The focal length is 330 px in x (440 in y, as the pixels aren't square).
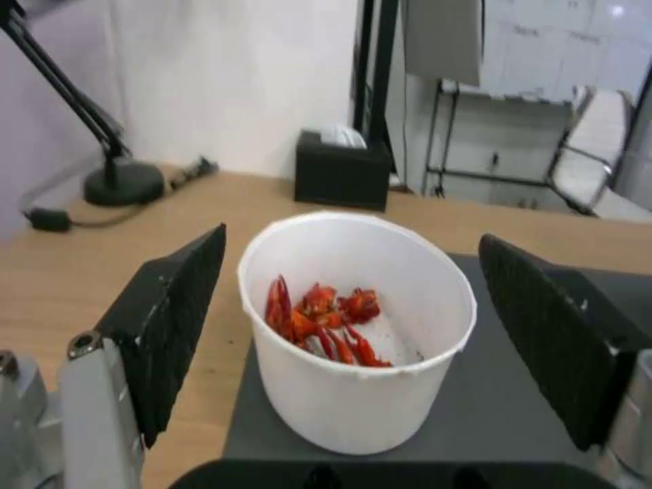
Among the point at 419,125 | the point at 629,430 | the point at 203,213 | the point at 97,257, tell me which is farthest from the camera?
the point at 419,125

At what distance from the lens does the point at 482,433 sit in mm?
320

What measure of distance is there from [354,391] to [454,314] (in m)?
0.138

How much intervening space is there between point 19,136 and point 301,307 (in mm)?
805

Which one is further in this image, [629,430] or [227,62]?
[227,62]

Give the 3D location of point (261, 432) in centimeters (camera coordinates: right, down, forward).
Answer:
(-5.8, 12.9, 29.9)

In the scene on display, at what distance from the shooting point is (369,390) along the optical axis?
246mm

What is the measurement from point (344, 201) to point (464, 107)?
8.626 feet

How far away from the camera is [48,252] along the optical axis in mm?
477

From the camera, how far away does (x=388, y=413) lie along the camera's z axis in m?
0.263

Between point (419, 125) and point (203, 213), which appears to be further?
point (419, 125)

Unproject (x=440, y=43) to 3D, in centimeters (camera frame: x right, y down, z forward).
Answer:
(60.4, -79.5, 173.6)

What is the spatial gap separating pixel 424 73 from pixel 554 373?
80.33 inches

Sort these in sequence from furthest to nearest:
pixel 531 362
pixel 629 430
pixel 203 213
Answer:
1. pixel 203 213
2. pixel 531 362
3. pixel 629 430

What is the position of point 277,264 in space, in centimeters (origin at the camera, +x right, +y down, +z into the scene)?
(-5.6, 1.7, 38.5)

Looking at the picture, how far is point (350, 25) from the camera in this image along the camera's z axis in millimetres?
707

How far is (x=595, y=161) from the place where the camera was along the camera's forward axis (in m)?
2.067

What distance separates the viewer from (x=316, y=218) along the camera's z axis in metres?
0.418

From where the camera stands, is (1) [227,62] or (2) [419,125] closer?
(1) [227,62]

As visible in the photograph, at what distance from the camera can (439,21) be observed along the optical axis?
66.19 inches

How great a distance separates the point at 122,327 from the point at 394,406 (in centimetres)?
22.7

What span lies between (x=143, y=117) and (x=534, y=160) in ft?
10.875

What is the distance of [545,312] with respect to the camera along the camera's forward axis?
0.294ft
